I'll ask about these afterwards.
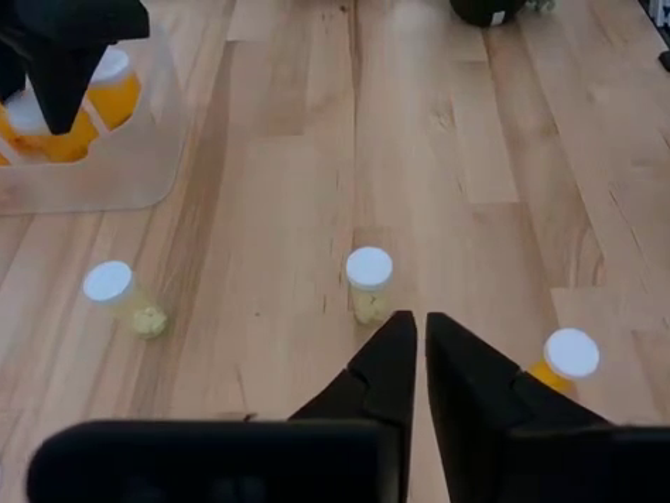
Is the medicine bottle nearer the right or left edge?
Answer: left
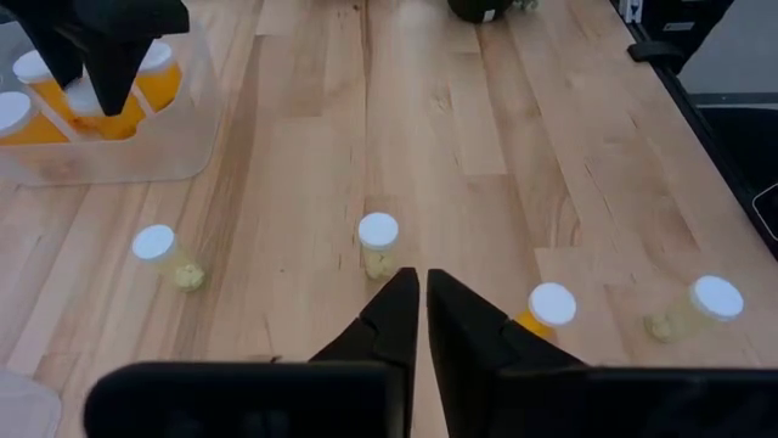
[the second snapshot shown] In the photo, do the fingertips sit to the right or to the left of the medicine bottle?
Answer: right
